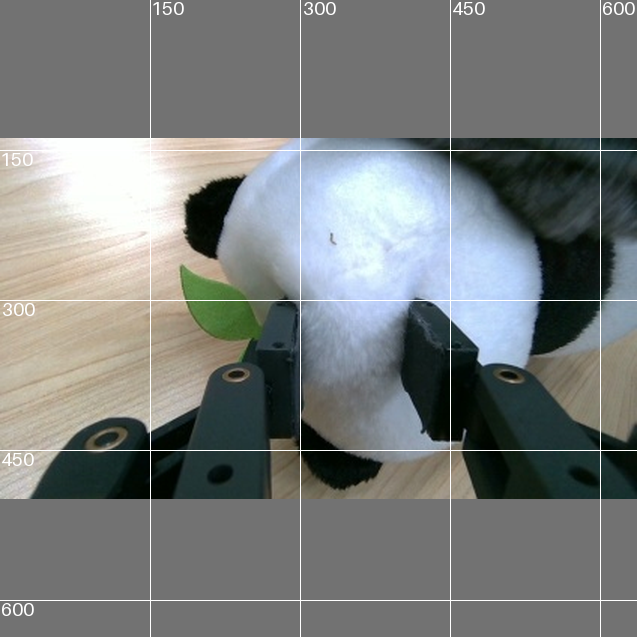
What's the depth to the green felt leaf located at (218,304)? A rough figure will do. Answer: Approximately 0.12 metres.
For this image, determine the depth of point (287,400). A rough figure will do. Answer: The depth is 0.08 metres.
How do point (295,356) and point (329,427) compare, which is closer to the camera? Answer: The closer one is point (295,356).
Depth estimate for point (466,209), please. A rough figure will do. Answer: The depth is 0.09 metres.
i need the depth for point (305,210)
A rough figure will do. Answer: 0.09 metres from the camera.
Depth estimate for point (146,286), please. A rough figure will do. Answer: 0.17 metres from the camera.
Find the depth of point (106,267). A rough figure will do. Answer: Depth: 0.17 metres.
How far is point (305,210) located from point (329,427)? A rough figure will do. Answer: 0.07 metres or so.
